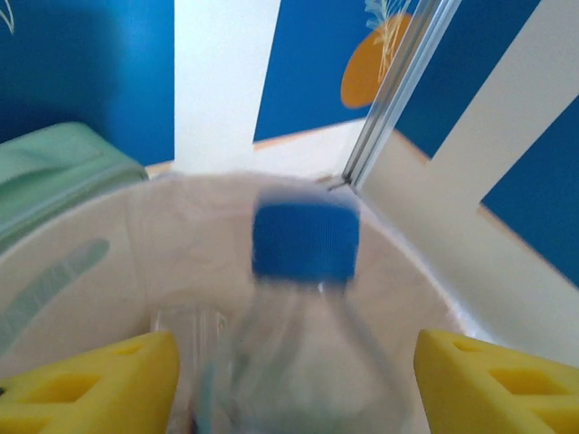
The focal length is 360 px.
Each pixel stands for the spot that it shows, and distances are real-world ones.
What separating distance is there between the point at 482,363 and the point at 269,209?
71 mm

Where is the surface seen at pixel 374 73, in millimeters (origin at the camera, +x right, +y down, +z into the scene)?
(140, -237, 588)

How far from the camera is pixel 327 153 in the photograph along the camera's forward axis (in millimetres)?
687

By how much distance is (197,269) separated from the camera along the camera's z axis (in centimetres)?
30.2

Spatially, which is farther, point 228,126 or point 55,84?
point 228,126

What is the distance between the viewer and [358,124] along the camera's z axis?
2.214 feet

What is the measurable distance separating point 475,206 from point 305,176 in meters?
0.308

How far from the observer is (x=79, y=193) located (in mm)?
291

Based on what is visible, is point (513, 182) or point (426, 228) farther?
point (426, 228)

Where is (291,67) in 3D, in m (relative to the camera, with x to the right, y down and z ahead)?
(0.002, -0.201, 0.479)

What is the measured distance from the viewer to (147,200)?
226mm

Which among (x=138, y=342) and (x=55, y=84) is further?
(x=55, y=84)

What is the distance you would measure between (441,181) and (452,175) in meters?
0.024

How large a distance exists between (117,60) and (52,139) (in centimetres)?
9.9

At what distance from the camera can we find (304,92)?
1.735ft

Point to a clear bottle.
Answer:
(305, 240)

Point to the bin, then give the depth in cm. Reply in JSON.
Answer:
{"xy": [82, 262], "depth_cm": 22.1}

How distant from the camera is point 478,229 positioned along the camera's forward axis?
1.963 ft

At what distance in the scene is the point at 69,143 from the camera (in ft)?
1.056
